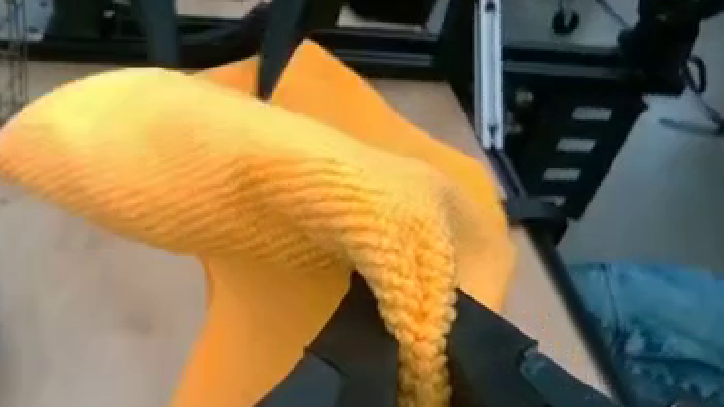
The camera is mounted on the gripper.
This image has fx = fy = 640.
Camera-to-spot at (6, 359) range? About 34.7 centimeters.
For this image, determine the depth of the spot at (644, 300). Roughly 72.1 centimeters from the viewpoint.
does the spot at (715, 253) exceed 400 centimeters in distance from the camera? nope
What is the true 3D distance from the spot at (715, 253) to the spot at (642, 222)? They're about 21.4 centimeters apart.
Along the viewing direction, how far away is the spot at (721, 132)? 244.9 centimeters.
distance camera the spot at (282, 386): It's roughly 6.6 centimeters from the lens.
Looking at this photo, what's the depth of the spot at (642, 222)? Maybe 193.3 centimeters.
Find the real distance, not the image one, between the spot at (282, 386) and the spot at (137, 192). approx 5.9 centimeters
